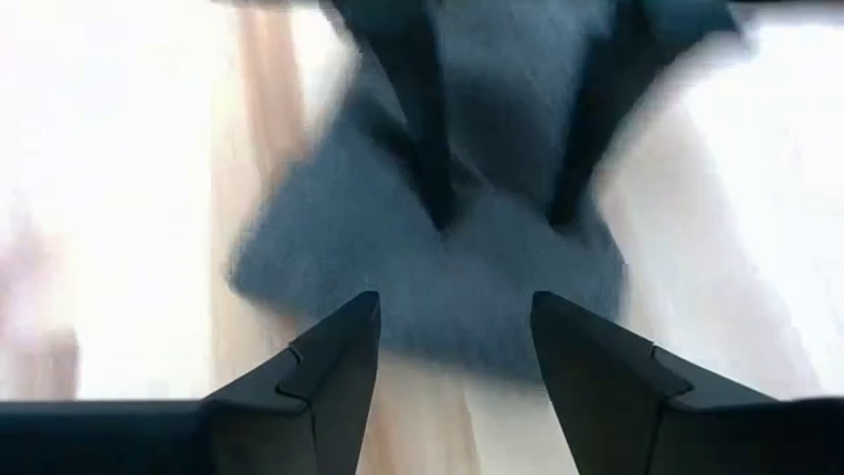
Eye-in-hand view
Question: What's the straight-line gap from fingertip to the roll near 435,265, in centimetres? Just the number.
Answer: 5

